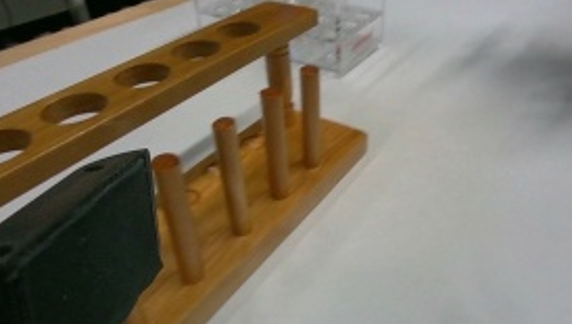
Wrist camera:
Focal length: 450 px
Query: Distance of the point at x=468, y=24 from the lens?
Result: 44.7 centimetres
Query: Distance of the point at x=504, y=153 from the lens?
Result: 26.9 centimetres
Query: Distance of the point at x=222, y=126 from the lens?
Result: 17.8 centimetres
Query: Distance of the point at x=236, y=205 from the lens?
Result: 20.0 centimetres
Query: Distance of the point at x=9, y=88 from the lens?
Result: 38.7 centimetres
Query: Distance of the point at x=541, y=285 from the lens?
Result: 19.1 centimetres
